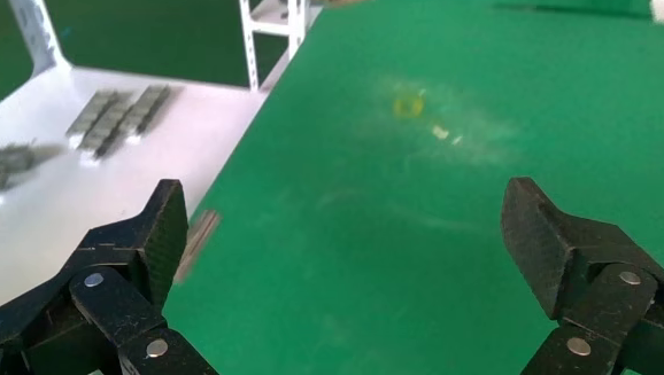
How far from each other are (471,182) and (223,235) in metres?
0.22

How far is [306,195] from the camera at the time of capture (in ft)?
1.43

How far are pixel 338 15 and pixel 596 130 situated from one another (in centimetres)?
36.8

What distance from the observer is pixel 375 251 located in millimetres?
393

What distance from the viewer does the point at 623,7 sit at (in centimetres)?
110.8

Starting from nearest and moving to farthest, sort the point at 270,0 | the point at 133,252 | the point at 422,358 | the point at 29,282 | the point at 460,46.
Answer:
the point at 133,252 < the point at 422,358 < the point at 29,282 < the point at 460,46 < the point at 270,0

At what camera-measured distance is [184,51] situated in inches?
82.27

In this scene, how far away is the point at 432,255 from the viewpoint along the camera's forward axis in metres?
0.39

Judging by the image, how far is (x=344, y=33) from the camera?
65.5 centimetres

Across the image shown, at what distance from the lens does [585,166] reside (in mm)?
472

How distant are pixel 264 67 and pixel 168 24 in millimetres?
745

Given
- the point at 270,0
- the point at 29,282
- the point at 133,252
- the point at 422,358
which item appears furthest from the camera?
the point at 270,0

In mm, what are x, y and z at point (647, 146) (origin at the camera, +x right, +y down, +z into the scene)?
(306, -41, 496)

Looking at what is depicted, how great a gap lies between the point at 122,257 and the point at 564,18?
0.74 meters

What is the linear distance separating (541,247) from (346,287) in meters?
0.24

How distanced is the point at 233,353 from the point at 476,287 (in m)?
0.18

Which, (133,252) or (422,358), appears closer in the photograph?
(133,252)

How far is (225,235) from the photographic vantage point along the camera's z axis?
40.1cm

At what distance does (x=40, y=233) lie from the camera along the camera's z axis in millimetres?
527

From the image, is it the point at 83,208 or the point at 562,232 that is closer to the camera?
the point at 562,232

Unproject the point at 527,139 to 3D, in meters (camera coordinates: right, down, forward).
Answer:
(0.193, -0.048, 0.500)

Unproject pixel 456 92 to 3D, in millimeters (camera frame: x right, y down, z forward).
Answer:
(138, -107, 559)

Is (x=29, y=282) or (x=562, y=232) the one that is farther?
(x=29, y=282)
